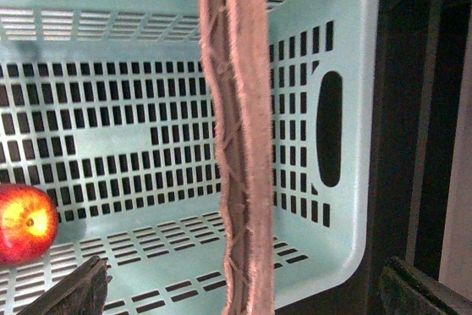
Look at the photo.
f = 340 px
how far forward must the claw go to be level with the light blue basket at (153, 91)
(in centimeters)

approx. 31.4 cm

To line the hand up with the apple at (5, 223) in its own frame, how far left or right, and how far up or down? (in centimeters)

18.1 cm to the left, then 9.0 cm down

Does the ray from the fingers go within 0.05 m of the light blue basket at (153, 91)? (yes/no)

no

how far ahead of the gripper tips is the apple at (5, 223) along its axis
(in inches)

approx. 6.1 in

